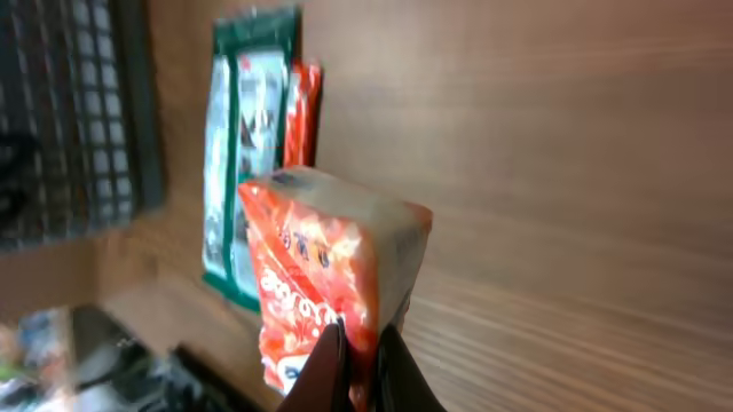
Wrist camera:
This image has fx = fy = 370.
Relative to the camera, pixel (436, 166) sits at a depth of 250 millimetres.
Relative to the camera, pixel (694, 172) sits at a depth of 168 millimetres.
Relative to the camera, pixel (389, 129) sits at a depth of 270 millimetres.
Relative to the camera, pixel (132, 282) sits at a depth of 656 millimetres.
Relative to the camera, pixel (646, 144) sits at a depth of 178 millimetres.
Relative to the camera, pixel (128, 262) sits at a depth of 656 millimetres.
